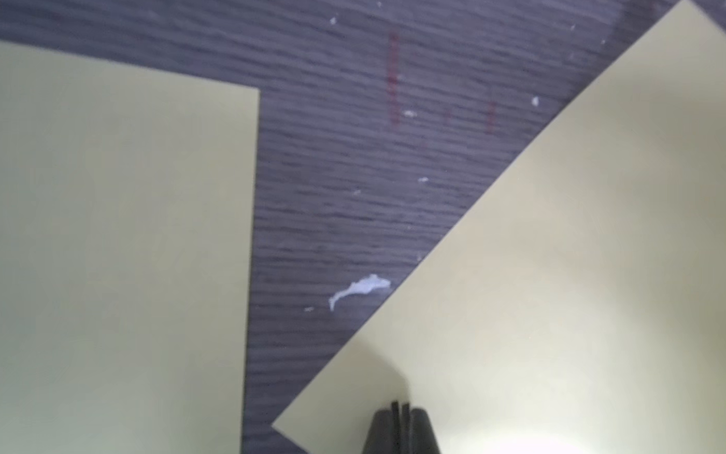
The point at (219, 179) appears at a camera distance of 75mm.
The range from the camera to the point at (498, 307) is 94mm.
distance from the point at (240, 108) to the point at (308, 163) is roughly 17mm
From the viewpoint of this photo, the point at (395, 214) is 85mm away.
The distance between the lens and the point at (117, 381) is 77mm.
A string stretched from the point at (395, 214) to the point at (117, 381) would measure 69mm.
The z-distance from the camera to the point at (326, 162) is 79mm.
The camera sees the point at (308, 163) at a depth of 78mm.
